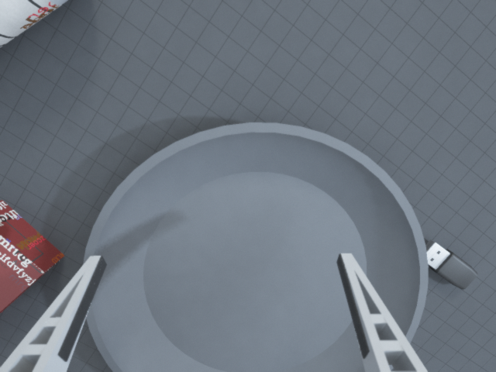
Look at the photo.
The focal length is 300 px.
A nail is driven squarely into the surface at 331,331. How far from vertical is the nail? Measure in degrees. 0
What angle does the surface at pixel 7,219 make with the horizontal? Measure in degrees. 90
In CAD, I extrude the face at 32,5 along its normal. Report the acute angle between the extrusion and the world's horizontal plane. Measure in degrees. 9
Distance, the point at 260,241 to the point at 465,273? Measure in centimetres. 11.7
